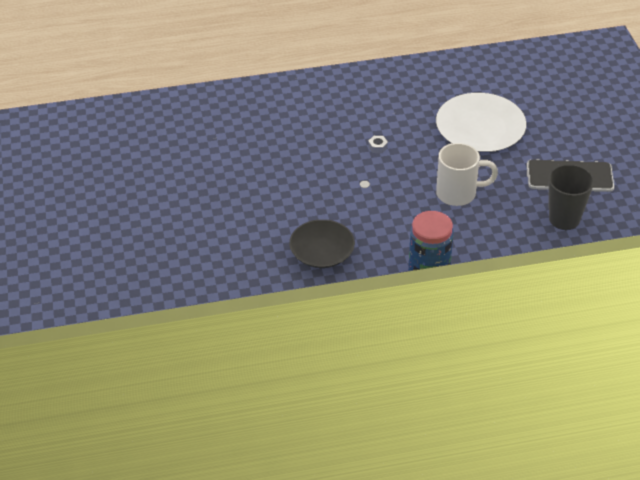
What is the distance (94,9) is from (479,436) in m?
2.957

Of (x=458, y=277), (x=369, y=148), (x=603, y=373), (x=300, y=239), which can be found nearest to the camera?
(x=458, y=277)

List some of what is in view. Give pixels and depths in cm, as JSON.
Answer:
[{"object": "plate", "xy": [481, 121], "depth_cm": 256.9}, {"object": "jar", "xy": [430, 241], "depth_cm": 217.3}]

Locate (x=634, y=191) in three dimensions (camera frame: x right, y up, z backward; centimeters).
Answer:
(59.0, 9.1, -243.1)

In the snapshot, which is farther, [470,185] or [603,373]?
[470,185]

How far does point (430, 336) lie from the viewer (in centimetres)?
162.5

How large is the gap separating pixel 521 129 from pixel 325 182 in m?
0.405

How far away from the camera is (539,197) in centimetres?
242.2

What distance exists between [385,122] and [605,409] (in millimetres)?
930

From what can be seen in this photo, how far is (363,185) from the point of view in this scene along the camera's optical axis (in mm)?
2447

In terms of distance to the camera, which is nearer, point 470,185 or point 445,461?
point 445,461

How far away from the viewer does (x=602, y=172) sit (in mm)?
2456

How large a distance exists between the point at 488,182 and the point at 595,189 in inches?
8.03

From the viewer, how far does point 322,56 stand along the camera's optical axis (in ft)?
13.759

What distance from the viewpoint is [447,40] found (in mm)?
4245

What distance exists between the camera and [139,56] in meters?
4.204

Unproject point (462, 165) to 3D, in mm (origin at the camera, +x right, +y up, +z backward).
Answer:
(267, 140, -2429)

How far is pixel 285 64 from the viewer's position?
4.167 meters
